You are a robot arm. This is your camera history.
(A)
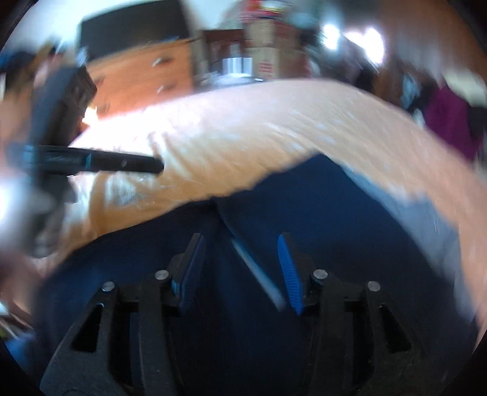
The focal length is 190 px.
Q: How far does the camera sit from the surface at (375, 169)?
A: 315mm
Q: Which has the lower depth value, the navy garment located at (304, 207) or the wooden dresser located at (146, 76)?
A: the navy garment
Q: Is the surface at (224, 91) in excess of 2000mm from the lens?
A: no
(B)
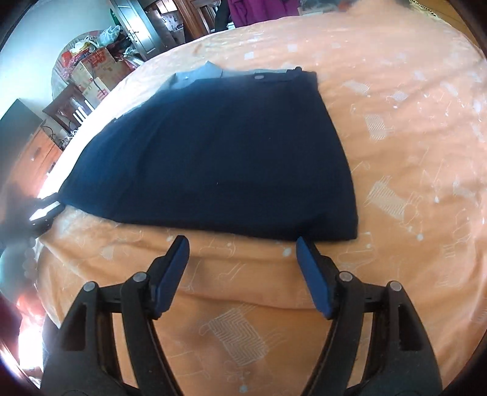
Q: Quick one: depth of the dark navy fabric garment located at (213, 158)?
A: 170mm
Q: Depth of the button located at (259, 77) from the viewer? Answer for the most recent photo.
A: 238mm
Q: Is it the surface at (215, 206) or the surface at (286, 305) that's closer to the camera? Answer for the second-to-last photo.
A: the surface at (286, 305)
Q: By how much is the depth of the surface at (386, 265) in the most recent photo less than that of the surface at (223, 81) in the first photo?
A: 1241mm
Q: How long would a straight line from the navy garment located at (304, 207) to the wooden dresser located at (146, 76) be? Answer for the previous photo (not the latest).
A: 1191mm
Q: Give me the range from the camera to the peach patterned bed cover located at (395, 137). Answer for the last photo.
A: 138mm
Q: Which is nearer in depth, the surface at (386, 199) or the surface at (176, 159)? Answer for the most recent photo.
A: the surface at (386, 199)
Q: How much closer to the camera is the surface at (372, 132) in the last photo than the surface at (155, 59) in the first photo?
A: 687mm
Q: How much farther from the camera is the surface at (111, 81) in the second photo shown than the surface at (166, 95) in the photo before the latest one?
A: 231mm
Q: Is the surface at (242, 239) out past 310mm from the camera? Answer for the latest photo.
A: no
